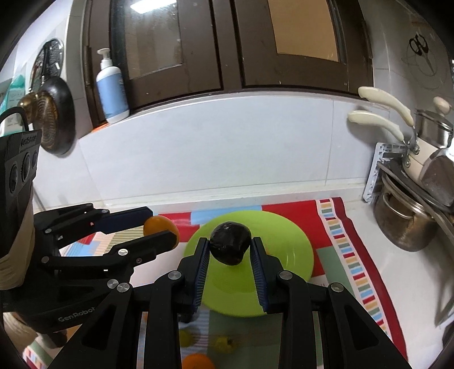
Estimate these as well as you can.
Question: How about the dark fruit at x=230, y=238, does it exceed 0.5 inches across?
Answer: yes

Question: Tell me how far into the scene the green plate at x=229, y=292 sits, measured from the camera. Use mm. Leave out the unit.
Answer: 230

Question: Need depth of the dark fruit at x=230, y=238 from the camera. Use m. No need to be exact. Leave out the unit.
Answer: 0.11

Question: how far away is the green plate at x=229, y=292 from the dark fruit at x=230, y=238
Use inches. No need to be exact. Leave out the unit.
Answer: 7

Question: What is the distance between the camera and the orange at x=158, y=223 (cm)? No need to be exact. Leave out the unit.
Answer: 15

